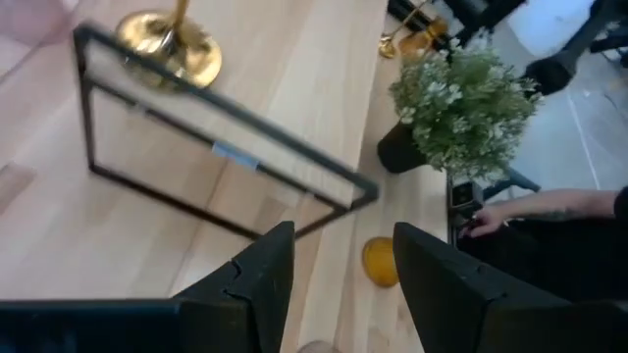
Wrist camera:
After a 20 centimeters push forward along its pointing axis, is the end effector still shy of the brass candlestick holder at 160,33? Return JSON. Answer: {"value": false}
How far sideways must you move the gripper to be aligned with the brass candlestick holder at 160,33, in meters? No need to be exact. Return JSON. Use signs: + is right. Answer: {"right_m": -0.11}
